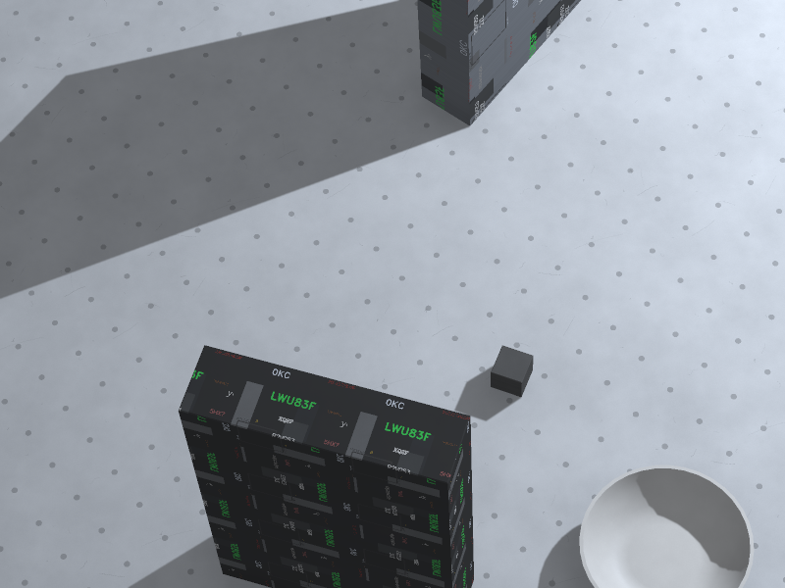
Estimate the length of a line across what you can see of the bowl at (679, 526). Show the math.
Physical span ≈ 13.7 cm
Opposite edges: (581, 526), (750, 526)
Span in pixels = 750 - 581 = 169 px
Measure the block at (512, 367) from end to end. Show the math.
Physical span ≈ 3.7 cm
Opposite edges: (504, 391), (518, 350)
Span in pixels = sqrt((518 - 504)^2 + (391 - 350)^2) = 43 px
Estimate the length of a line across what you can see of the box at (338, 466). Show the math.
Physical span ≈ 21.1 cm
Opposite edges: (193, 466), (471, 466)
Span in pixels = 471 - 193 = 278 px
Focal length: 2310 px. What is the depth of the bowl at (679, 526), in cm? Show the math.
Depth = focal length * physical span / span in pixels = 2310 * 13.7 / 169 = 187.3 cm
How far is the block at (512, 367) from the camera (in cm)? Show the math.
Depth = focal length * physical span / span in pixels = 2310 * 3.7 / 43 = 198.8 cm
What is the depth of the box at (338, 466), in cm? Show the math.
Depth = focal length * physical span / span in pixels = 2310 * 21.1 / 278 = 175.3 cm
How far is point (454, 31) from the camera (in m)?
2.005
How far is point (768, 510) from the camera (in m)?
1.924
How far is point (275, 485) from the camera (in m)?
1.711
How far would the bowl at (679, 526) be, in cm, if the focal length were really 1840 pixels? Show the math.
Depth = focal length * physical span / span in pixels = 1840 * 13.7 / 169 = 149.2 cm
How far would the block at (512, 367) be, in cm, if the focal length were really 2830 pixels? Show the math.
Depth = focal length * physical span / span in pixels = 2830 * 3.7 / 43 = 243.5 cm
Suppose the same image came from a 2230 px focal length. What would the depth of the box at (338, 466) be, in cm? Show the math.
Depth = focal length * physical span / span in pixels = 2230 * 21.1 / 278 = 169.3 cm
